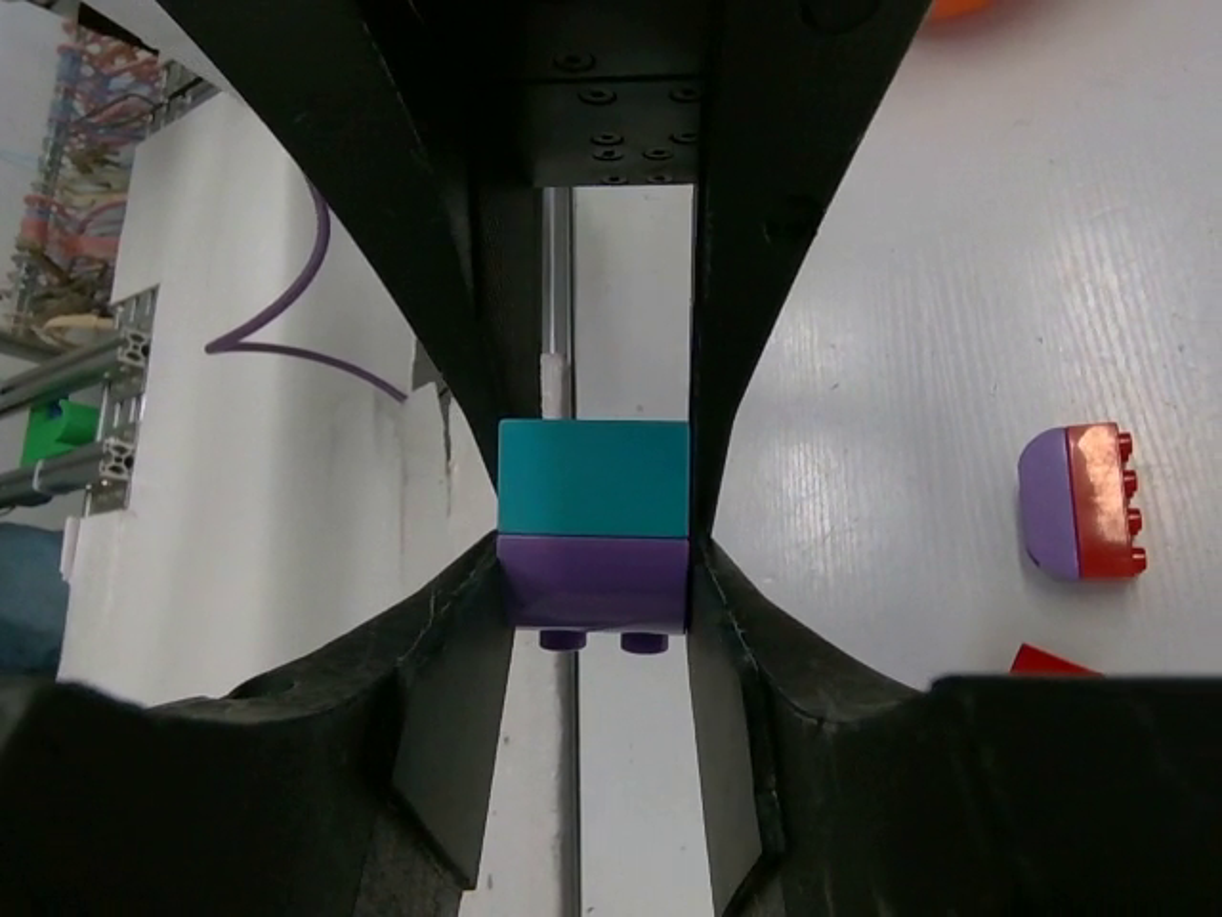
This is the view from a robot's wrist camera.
Q: What's the distance to the purple brick at 566,583 from the camera position?
[A] 12.3 centimeters
[B] 45.3 centimeters
[C] 6.4 centimeters
[D] 23.6 centimeters
A: A
Q: How much jaw opening does the teal brick at 608,478 require?
A: 1.8 centimeters
Q: The teal brick at 608,478, length end to end?
[A] 19.3 centimeters
[B] 5.7 centimeters
[C] 3.1 centimeters
[D] 10.5 centimeters
A: C
Q: The teal brick at 608,478 from the purple brick at 566,583, distance?
[A] 3.7 centimeters
[B] 1.9 centimeters
A: B
Q: How long is the purple brick at 566,583 from one end to the other?
[A] 2.9 centimeters
[B] 1.4 centimeters
[C] 6.2 centimeters
[D] 12.9 centimeters
A: A
